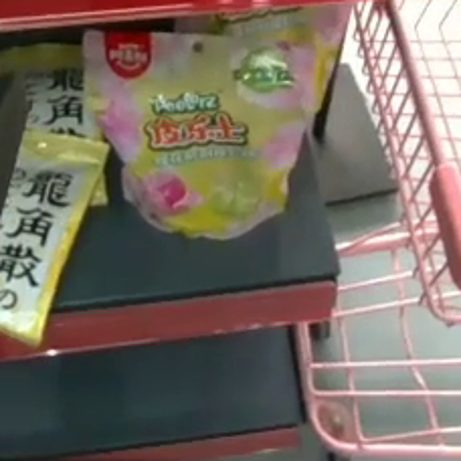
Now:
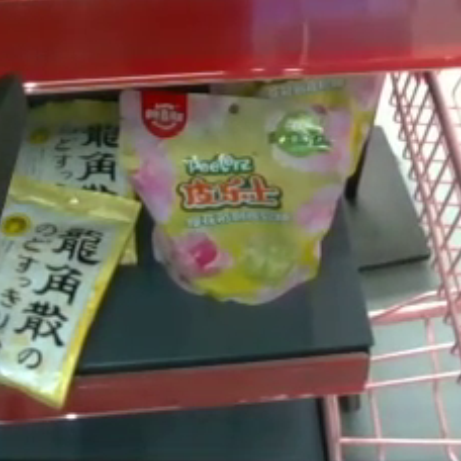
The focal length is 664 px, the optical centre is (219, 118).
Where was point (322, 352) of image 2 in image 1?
[290, 282]
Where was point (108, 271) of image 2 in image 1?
[79, 213]
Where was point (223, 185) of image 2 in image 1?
[189, 123]
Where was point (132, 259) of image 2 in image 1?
[102, 201]
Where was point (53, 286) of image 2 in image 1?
[25, 228]
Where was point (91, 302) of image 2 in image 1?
[64, 243]
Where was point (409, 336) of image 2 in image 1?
[376, 266]
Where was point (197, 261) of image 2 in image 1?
[166, 200]
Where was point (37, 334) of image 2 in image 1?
[11, 276]
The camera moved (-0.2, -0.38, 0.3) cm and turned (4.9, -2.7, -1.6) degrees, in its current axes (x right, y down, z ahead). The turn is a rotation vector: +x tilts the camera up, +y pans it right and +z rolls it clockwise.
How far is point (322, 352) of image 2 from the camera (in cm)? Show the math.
In image 1: (290, 282)
Lens distortion: small
Without the rotation = (290, 282) rotated by (-4.9, 2.7, 1.6) degrees = (319, 347)
Parallax in y = 347 - 352 = -5 px, too small to triangulate
Depth by eye ≈ 55.1 cm
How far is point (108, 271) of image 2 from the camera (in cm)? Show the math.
In image 1: (79, 213)
Lens distortion: small
Without the rotation = (79, 213) rotated by (-4.9, 2.7, 1.6) degrees = (106, 267)
Parallax in y = 267 - 271 = -4 px, too small to triangulate
Depth by eye ≈ 56.8 cm
